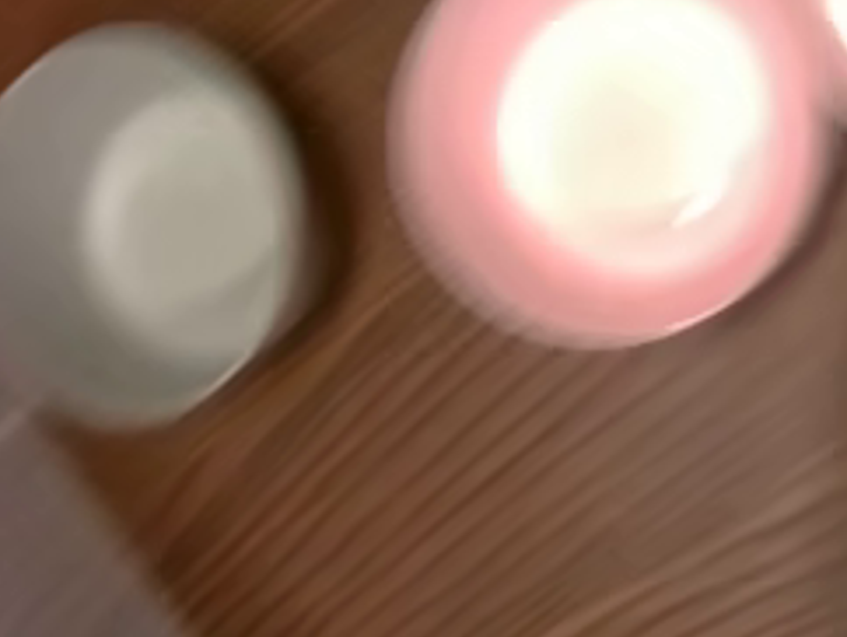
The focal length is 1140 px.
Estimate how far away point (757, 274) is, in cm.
33.8
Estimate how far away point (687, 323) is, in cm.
34.3
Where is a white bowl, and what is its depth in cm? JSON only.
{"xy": [131, 194], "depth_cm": 40.2}
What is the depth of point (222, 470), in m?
0.401
